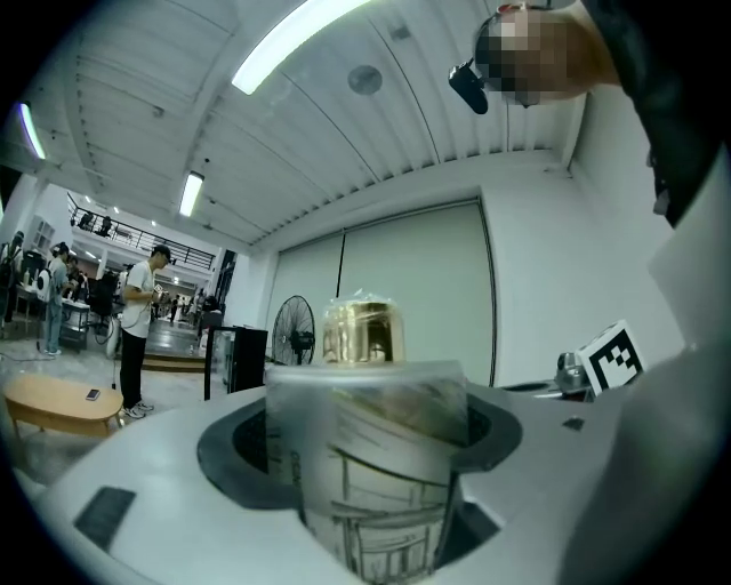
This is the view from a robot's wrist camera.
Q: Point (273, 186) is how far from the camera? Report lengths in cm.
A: 197.6 cm
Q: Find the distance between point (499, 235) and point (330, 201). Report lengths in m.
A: 2.149 m
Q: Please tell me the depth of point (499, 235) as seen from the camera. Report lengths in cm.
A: 116.9 cm
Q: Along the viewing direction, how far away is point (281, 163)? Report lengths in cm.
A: 161.7 cm
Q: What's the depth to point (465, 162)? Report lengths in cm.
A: 136.6 cm
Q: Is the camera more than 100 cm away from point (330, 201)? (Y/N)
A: Y
